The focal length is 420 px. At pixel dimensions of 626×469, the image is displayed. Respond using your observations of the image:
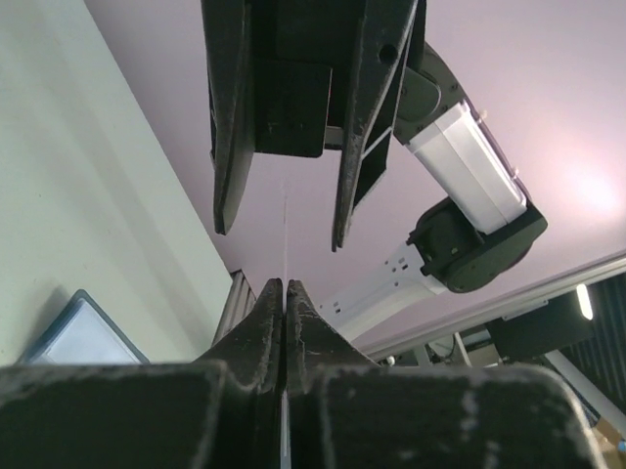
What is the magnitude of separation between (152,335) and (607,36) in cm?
86.6

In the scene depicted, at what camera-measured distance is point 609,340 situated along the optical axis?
2988 mm

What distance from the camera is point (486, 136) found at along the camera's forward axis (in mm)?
372

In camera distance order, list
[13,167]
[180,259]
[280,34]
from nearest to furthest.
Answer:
[280,34]
[13,167]
[180,259]

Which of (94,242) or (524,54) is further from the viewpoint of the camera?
(524,54)

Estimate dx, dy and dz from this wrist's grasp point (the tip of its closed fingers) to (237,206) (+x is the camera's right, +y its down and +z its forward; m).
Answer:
(-0.022, -0.030, 0.026)

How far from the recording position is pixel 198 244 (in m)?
0.730

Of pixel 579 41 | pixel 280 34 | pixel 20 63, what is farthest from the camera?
pixel 579 41

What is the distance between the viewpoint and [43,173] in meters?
0.400

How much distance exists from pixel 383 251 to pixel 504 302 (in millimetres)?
275

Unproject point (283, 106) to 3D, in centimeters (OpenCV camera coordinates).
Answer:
(-1.6, -6.5, 21.3)

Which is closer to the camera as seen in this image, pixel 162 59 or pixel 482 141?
pixel 482 141

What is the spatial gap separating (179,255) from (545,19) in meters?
0.725

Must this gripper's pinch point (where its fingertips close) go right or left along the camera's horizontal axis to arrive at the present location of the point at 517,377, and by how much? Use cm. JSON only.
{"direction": "right", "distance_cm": 2.6}

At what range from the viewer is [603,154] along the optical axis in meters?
0.812

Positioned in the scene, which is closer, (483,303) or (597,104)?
(597,104)

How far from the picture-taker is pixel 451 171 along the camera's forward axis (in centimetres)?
38.0

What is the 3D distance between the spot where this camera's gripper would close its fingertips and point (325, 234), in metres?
0.744

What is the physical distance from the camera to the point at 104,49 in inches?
26.37

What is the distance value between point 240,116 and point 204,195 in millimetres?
703

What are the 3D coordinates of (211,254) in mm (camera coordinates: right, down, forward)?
(-191, 37, 776)

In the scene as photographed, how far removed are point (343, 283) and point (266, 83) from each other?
754 mm

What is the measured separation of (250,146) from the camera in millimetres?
205

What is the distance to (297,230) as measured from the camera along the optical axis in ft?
2.905

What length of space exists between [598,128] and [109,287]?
0.858 m

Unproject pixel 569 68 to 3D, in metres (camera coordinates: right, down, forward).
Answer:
(0.448, -0.290, 0.757)

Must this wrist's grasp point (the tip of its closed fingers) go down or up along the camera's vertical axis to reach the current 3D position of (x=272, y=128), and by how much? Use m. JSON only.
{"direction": "up", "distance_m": 0.074}
